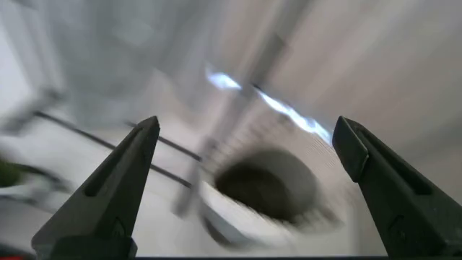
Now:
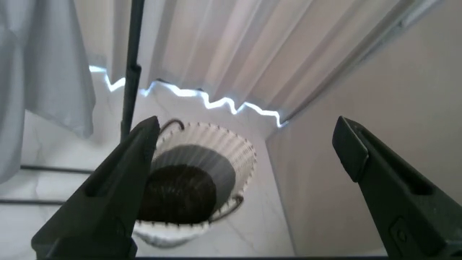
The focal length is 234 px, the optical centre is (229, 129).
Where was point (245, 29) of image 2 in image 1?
[364, 50]
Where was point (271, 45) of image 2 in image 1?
[388, 73]
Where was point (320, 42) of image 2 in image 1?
[451, 80]
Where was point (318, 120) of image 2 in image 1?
[427, 168]
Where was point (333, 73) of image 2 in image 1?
[459, 120]
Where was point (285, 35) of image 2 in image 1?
[409, 64]
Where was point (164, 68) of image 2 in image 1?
[265, 76]
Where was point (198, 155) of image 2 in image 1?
[283, 161]
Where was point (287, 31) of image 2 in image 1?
[413, 60]
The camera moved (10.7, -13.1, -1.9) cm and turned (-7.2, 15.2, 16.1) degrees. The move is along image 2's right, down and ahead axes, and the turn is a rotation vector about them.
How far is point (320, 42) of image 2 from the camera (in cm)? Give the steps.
In image 1: (451, 80)
Lens distortion: too large to triangulate
Depth by eye: about 116.8 cm
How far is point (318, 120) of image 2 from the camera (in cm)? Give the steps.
In image 1: (427, 168)
Lens distortion: small
With the camera's turn undone = (427, 168) rotated by (7.2, -15.2, -16.1) degrees = (338, 95)
Disparity in y = 95 - 120 = -25 px
Pixels from centre = 95 - 129 = -34 px
Depth = (focal length * move down - pixels from centre * move ahead) / disparity = (234 * (-13.1) - (-34) * (-1.9)) / (-25) = (-3065.4 - 64.6) / (-25) = -3130 / (-25) = 125.2 cm
